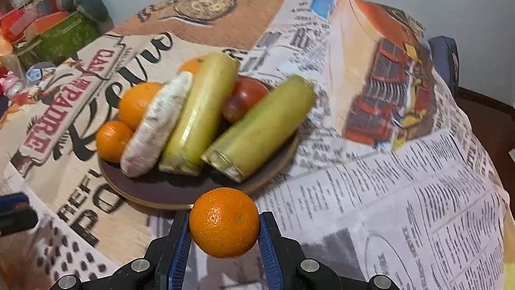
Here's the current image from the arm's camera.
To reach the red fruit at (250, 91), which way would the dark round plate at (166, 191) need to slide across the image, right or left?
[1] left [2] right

[2] right

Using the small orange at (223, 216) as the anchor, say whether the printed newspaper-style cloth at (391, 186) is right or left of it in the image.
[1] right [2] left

[1] right

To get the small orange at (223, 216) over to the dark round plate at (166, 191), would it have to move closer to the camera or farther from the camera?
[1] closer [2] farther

[2] farther

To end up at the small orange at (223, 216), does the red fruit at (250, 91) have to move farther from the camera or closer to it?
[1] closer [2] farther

[1] closer

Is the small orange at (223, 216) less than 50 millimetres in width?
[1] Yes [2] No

[1] Yes

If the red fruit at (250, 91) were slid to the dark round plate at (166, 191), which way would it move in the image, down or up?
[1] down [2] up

[1] down

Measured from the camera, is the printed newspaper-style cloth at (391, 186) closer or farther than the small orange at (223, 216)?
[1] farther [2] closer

[1] farther

